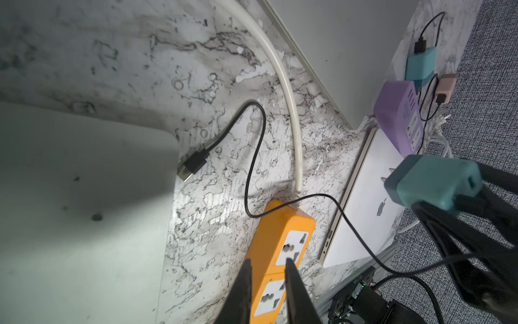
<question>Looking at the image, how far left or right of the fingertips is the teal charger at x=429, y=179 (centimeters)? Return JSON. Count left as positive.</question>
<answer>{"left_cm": -11.6}</answer>
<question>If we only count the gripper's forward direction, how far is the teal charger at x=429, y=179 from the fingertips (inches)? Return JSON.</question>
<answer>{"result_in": 1.8}</answer>
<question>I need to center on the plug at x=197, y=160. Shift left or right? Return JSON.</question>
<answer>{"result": "left"}</answer>
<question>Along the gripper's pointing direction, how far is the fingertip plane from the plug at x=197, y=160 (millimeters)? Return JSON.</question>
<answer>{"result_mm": 46}</answer>
